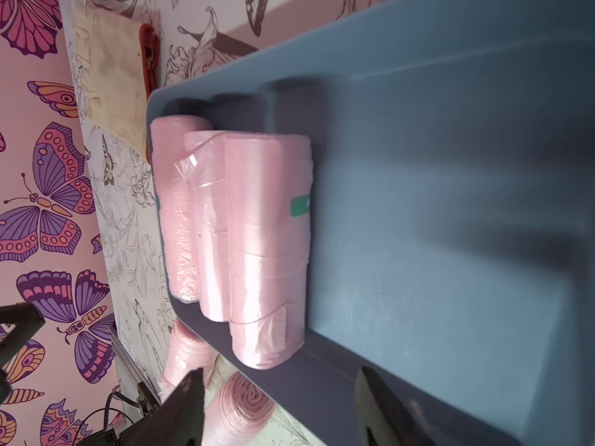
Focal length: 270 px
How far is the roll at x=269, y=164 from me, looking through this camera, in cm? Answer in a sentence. From the viewpoint of this photo, the roll at x=269, y=164 is 13.5 cm away.
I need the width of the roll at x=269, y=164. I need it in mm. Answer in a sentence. To fit around the roll at x=269, y=164, the fingers should spread 47 mm.
